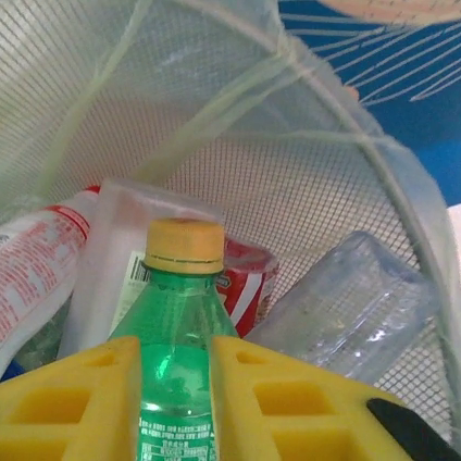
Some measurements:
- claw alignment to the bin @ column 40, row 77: 5.9 cm left, 3.9 cm up
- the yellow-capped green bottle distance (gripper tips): 5.6 cm
